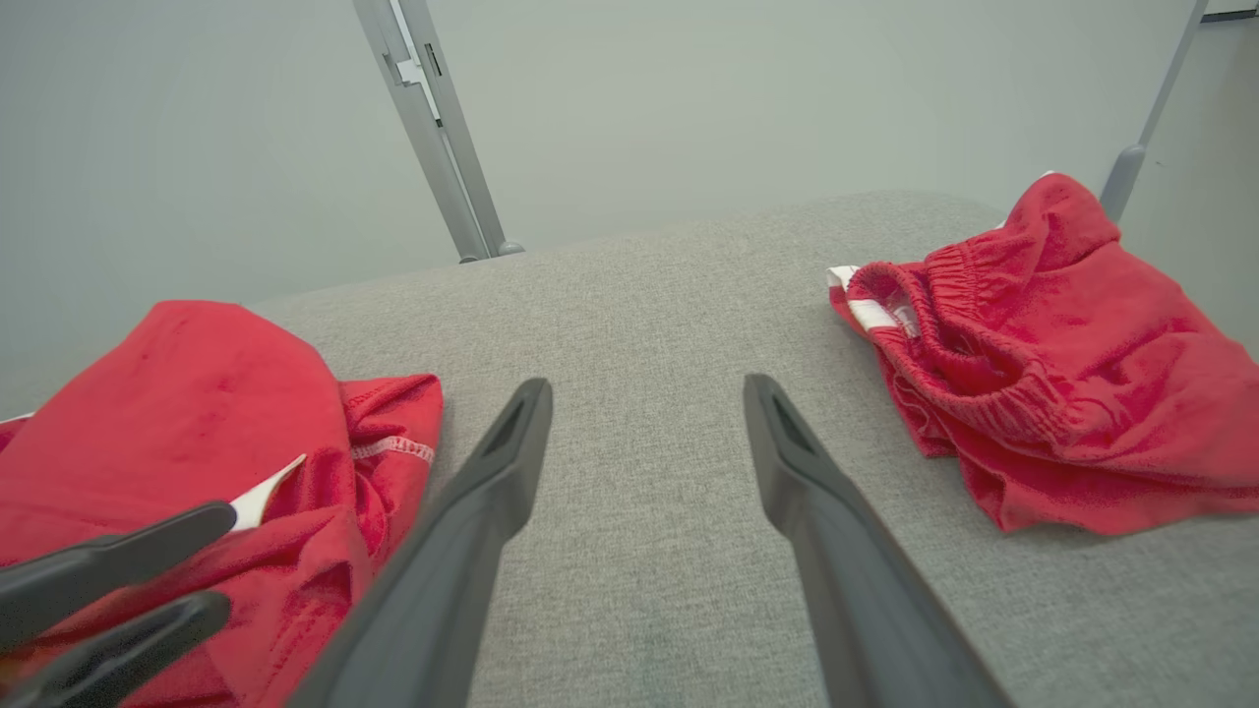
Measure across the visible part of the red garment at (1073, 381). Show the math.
Physical span ≈ 12.2 cm
Opposite edges: (983, 233), (1159, 523)
Apparent span = √((1159 - 983)² + (523 - 233)²) = 339 px
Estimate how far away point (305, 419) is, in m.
0.19
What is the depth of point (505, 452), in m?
0.08
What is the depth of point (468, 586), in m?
0.07
